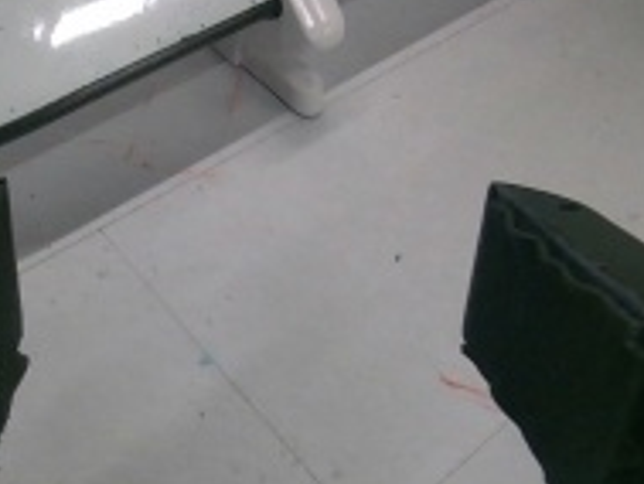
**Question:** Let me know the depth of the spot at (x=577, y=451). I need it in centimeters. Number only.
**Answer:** 8.5

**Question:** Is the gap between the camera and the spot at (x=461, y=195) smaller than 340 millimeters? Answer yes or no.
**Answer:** yes

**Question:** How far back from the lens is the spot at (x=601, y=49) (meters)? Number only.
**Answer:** 0.249

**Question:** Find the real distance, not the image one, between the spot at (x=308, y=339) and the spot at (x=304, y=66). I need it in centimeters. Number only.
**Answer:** 7.7

